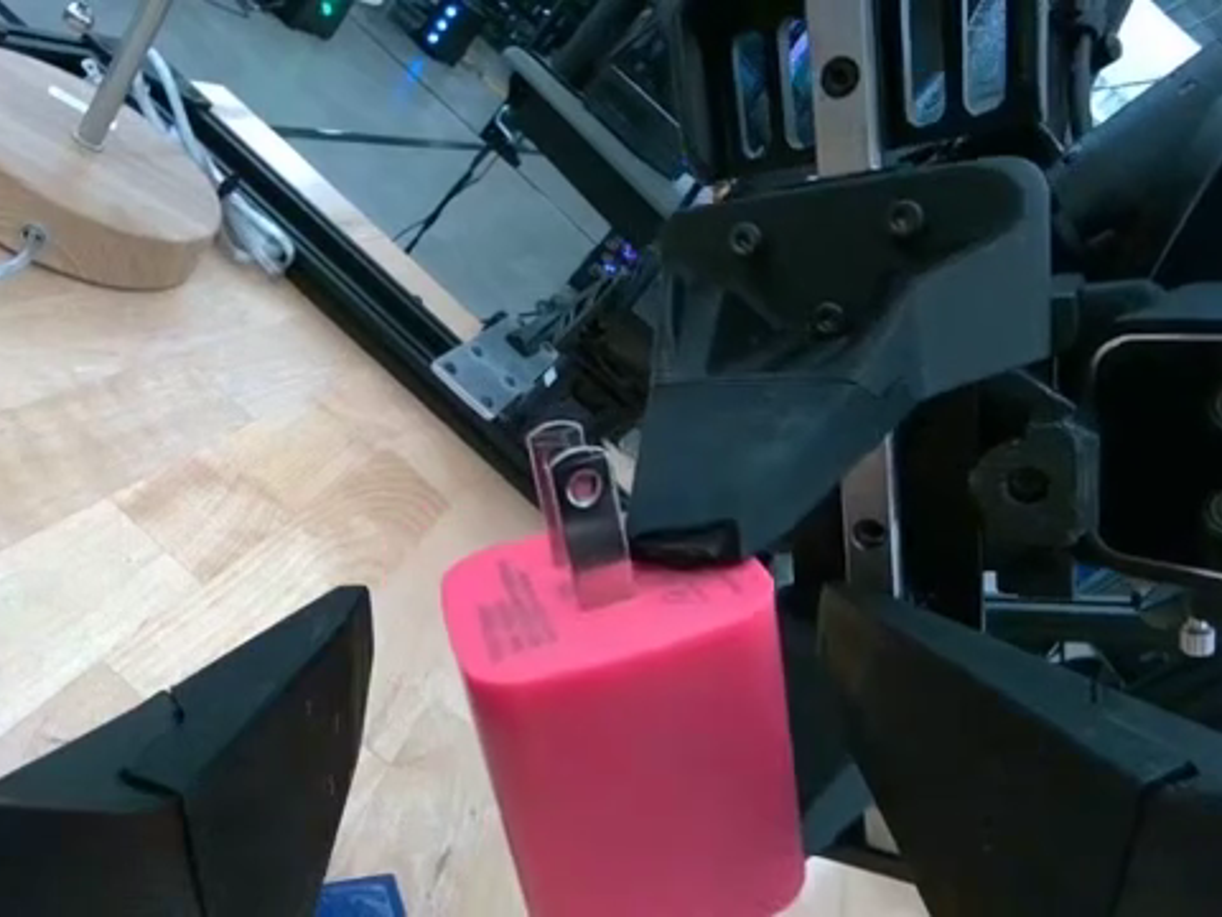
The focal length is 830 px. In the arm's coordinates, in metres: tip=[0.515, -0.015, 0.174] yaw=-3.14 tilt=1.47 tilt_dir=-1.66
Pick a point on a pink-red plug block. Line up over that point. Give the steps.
Pink-red plug block: pixel (630, 689)
Where the gripper would land: (592, 610)
Gap right in the image ≈ -0.006 m (measured parallel to the ground, though from here the point appears right of the landing spot)
Gap up in the image ≈ -0.026 m
Image right, in the arm's axes = (cos(yaw), sin(yaw)) = (cos(-3.14), sin(-3.14)) = (-1.000, -0.002)
Image up, in the arm's axes = (-sin(yaw), cos(yaw)) = (0.002, -1.000)
Move = gap right × image right + gap up × image up = -0.006 × (-1.000, -0.002) + (-0.026) × (0.002, -1.000) = (0.006, 0.026) m
Target = tip + move = (0.515, -0.015) + (0.006, 0.026) = (0.521, 0.011) m
Length of the move = √(0.006² + 0.026²) = 0.027 m
Lined up already (within 0.02 m)? 0.027 ≥ 0.02, so no
